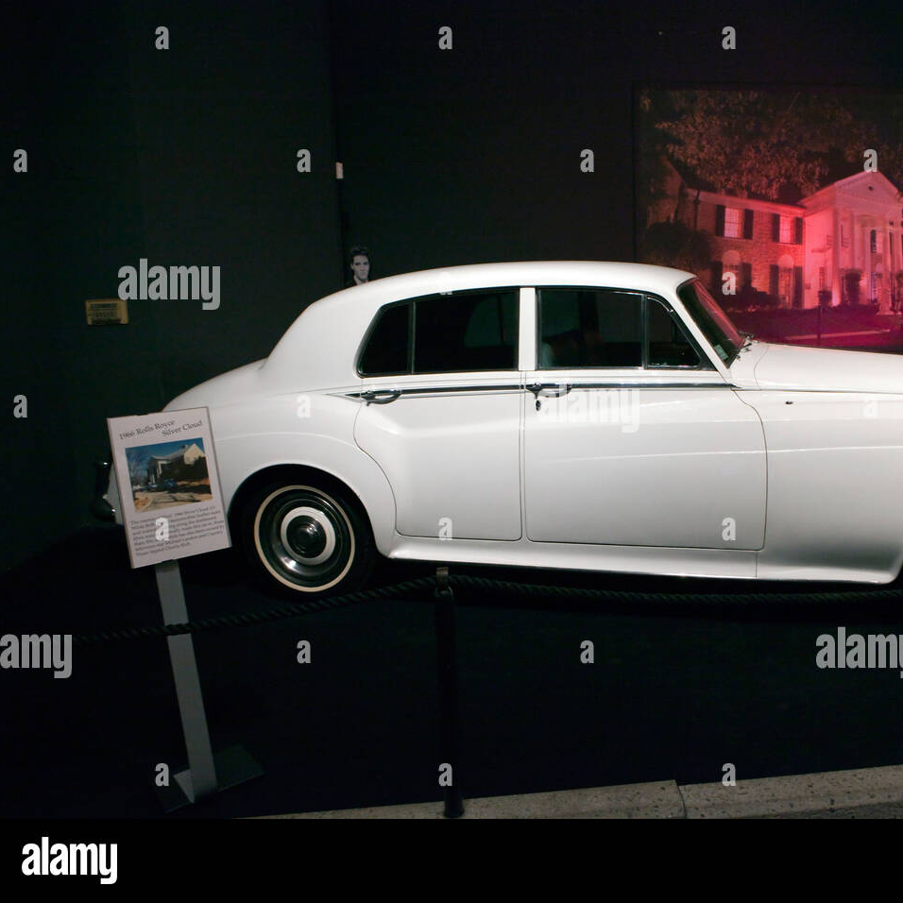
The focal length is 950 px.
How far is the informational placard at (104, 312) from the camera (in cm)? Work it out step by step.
Opposite edges: (85, 312), (128, 310)
Real size ≈ 28.6 cm
Size in pixels = √((128 − 85)² + (312 − 310)²) = 43 px
Distance = focal length × real size / size in pixels = 950 × 28.6 / 43 = 631.9 cm
